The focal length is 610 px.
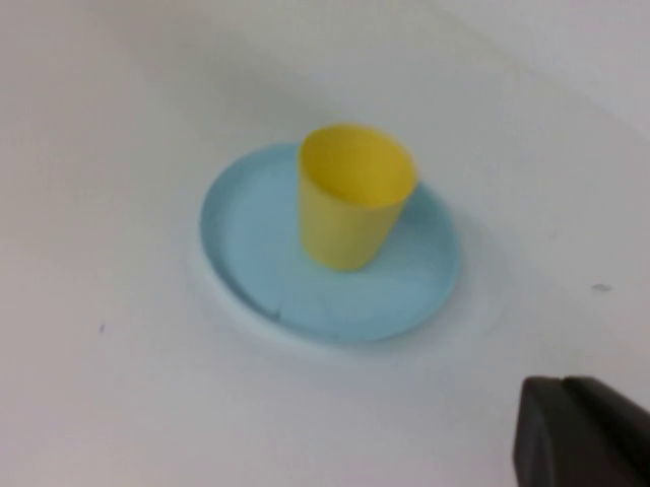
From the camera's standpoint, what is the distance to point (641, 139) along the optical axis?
0.559 meters

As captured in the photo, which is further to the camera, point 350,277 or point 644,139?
point 644,139

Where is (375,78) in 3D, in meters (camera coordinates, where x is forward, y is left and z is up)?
(0.553, -0.052, 0.155)

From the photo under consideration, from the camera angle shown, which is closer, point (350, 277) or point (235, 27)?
point (350, 277)

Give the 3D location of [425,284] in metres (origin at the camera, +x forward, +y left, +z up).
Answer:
(0.421, -0.074, -0.024)

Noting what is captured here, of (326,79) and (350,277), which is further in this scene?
(326,79)

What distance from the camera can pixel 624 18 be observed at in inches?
21.67

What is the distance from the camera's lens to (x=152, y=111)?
1.601ft

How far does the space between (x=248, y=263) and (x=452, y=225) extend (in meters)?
0.154

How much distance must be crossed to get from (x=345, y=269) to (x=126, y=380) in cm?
15.8

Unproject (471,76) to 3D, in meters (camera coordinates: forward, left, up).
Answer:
(0.576, -0.144, 0.163)

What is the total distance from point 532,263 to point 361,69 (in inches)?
9.20

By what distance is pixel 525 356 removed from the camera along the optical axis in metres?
0.408

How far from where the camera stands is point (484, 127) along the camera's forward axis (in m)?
0.537

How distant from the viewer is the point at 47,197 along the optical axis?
42.6cm

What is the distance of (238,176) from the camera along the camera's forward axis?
1.501ft

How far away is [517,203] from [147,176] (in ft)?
0.937

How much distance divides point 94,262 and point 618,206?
0.406 meters

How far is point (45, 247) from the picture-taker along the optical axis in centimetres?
40.3

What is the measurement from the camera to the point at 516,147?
0.528 m

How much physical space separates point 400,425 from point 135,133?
29.0 cm
